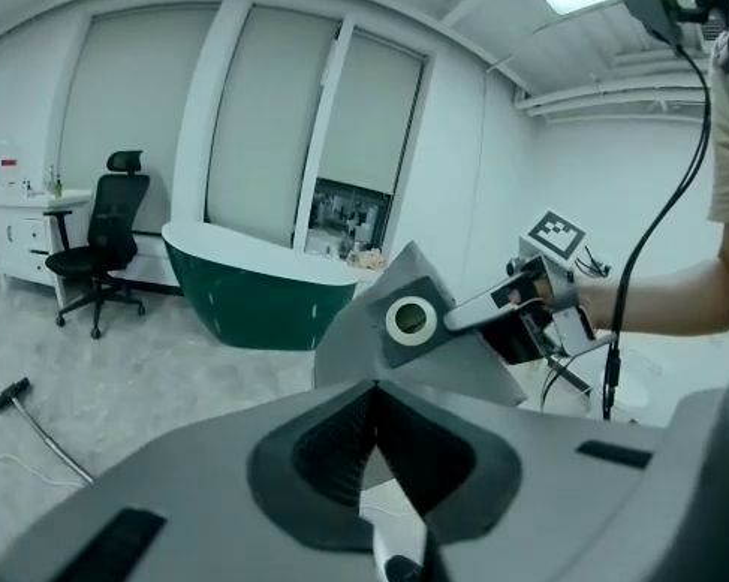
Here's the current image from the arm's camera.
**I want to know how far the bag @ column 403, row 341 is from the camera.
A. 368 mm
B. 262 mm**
B.

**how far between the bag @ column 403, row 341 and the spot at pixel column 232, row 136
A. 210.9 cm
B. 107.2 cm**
A.

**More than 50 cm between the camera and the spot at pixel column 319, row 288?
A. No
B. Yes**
B.

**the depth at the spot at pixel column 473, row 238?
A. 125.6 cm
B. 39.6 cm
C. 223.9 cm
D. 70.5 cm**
C.

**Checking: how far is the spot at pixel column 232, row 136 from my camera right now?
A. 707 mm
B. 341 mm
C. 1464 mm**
C.

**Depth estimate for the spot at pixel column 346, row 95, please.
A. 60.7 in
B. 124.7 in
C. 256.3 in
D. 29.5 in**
A.

